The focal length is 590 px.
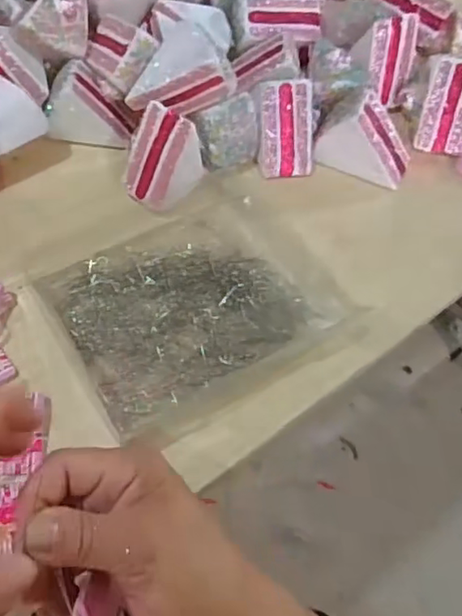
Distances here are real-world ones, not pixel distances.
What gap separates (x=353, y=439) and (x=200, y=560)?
42.12 inches

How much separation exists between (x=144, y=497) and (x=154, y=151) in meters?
0.33

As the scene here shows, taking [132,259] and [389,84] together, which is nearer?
[132,259]

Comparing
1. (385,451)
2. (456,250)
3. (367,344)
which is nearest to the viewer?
(367,344)

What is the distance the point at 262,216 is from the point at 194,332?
148 millimetres

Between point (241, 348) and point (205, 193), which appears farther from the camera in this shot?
point (205, 193)

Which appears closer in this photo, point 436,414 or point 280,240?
point 280,240

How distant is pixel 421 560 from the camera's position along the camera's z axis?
1168 mm

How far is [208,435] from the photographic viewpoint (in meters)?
0.44

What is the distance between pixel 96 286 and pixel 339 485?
2.768 feet

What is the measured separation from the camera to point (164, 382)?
1.458ft

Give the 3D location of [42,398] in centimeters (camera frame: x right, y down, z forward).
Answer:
(-13.8, 6.6, 40.8)

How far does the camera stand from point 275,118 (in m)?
0.58

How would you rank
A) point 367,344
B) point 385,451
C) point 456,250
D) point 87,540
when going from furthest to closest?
point 385,451 → point 456,250 → point 367,344 → point 87,540

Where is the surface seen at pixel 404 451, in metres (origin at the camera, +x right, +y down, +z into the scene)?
(0.337, 0.291, 1.298)

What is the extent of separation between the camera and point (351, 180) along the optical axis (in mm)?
608

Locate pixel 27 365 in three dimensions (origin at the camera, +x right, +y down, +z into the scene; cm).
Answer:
(-15.7, 4.4, 42.9)

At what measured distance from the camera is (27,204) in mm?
509

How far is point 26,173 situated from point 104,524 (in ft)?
1.29

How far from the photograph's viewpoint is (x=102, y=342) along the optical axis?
17.60 inches

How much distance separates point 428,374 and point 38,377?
117.3 cm

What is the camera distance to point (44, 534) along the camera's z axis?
9.22 inches

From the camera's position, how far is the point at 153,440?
419mm
